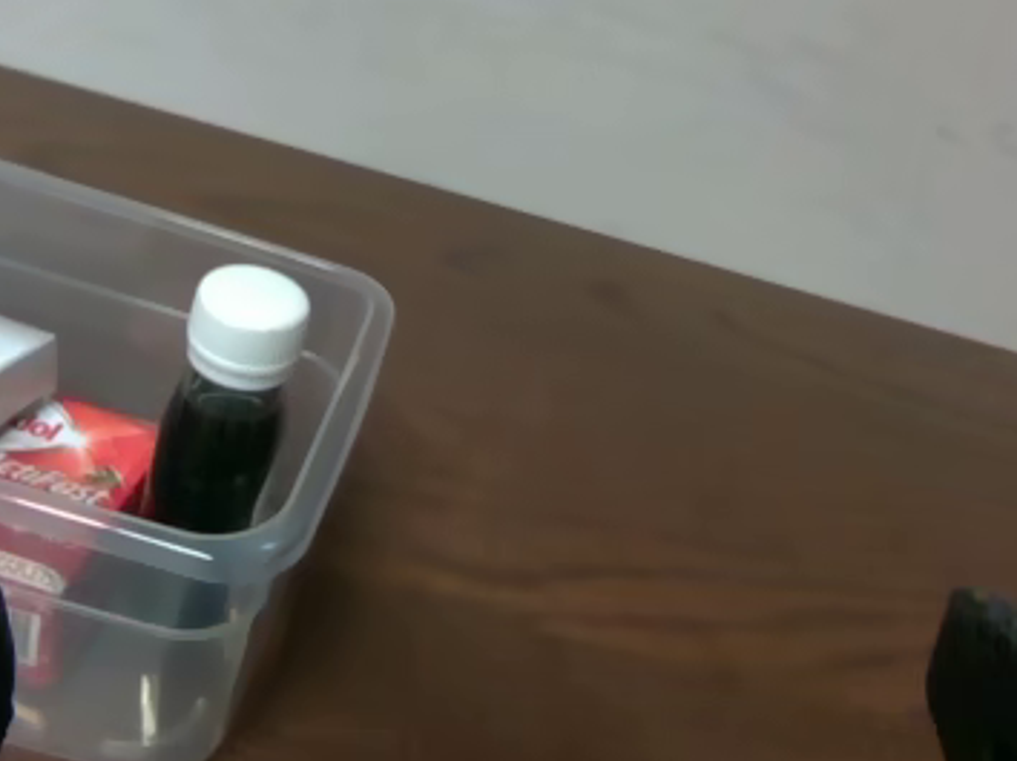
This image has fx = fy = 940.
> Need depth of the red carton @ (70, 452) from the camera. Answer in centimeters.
27.9 cm.
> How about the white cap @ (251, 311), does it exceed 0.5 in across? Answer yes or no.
Yes.
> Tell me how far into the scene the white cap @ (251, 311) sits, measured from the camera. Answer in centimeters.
It's 23.5 cm away.
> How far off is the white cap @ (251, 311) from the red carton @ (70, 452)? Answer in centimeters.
That's roughly 8.9 cm.
